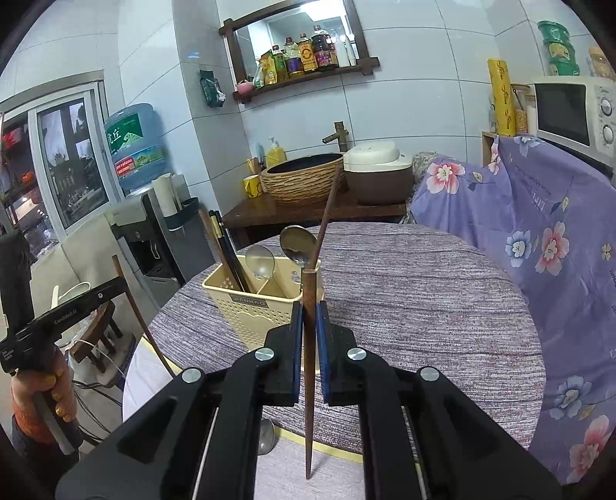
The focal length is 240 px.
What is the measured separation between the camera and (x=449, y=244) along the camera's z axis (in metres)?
0.465

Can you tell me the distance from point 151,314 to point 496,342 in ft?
4.814

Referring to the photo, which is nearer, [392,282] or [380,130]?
[392,282]

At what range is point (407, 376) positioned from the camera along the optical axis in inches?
2.62

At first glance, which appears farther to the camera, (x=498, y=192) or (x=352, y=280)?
(x=498, y=192)

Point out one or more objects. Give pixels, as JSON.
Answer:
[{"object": "dark brown chopstick", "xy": [308, 292]}]

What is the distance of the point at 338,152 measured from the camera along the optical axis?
1.027 m

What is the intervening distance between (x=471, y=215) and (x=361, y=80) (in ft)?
2.645

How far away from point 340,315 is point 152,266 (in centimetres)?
107.0

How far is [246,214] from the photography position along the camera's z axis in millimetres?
983

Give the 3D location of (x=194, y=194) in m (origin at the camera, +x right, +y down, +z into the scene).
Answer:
(-0.555, -0.260, 1.032)

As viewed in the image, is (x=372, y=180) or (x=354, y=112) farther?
(x=354, y=112)

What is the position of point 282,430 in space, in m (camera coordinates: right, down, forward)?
(-0.033, 0.229, 0.231)

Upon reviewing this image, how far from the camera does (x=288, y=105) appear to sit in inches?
42.30

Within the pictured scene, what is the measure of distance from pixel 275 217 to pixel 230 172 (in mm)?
426

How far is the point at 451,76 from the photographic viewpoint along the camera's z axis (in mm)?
757

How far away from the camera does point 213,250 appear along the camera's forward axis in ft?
3.924

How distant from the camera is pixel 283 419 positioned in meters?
0.246
